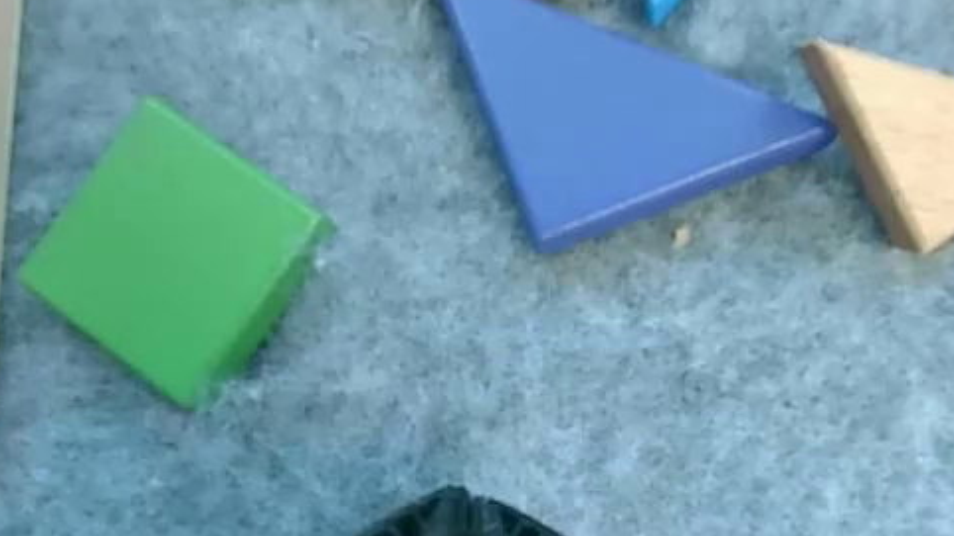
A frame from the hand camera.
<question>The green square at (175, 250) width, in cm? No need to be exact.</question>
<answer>About 4 cm</answer>
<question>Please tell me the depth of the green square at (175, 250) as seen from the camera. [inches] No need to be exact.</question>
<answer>About 5 in</answer>
